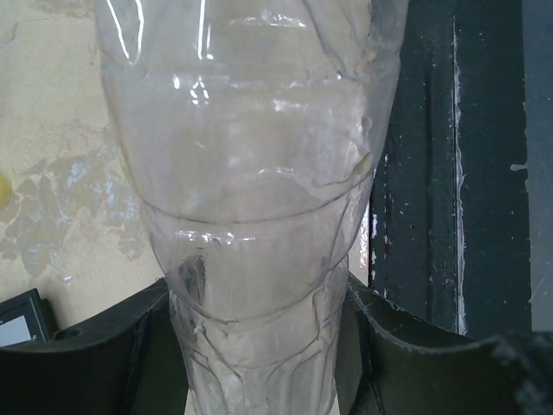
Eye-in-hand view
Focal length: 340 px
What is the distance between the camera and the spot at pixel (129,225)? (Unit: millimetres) Close to 272 mm.
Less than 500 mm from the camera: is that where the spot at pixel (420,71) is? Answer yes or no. Yes
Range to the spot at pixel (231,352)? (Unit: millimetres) Somewhere near 83 mm.
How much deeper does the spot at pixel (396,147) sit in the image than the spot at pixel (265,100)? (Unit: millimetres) The spot at pixel (396,147) sits 191 mm further back.
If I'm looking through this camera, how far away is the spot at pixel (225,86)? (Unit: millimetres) 64 mm from the camera.
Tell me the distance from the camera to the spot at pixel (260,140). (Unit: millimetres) That's 67 mm.
